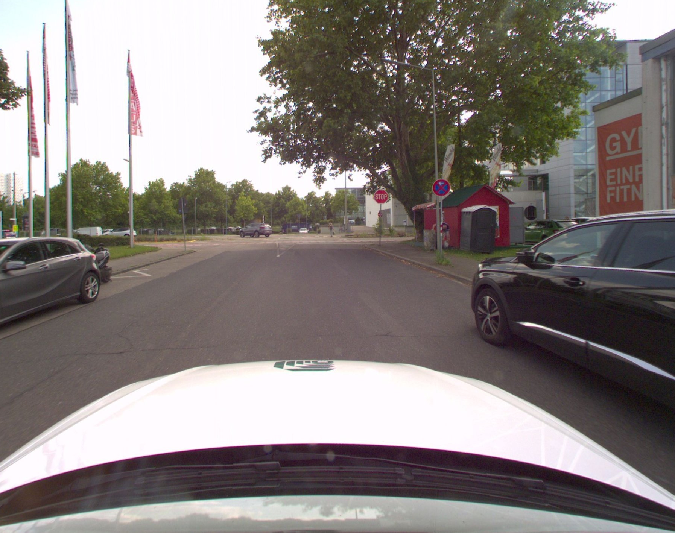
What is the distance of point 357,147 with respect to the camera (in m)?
26.8

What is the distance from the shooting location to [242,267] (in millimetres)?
12425

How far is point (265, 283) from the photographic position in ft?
30.1

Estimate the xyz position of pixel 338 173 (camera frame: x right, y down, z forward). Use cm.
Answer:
(-4, -751, 2922)

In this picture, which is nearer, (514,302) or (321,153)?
(514,302)

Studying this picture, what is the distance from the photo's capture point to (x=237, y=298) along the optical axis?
7.39m

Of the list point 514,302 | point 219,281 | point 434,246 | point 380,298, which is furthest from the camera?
point 434,246

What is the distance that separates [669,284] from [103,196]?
272 feet

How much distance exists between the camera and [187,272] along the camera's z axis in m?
11.7

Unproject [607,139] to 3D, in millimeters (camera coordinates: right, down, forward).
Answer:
(11846, -5623, 17015)

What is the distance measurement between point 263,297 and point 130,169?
709 inches

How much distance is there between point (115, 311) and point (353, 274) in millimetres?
6456

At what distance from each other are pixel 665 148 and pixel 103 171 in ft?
274

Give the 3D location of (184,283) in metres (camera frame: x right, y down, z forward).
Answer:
(-4.05, 0.44, 9.33)

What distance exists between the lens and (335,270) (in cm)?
1151

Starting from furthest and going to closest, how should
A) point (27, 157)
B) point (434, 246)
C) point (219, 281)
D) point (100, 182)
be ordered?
1. point (100, 182)
2. point (27, 157)
3. point (434, 246)
4. point (219, 281)

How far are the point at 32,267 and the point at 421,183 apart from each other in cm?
2229

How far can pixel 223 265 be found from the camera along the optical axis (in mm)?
13155

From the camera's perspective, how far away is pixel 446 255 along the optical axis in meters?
15.9

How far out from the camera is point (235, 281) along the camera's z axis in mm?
9384

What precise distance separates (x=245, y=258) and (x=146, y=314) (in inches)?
375

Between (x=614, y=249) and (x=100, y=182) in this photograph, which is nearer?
(x=614, y=249)

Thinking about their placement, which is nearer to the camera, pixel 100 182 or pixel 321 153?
pixel 321 153
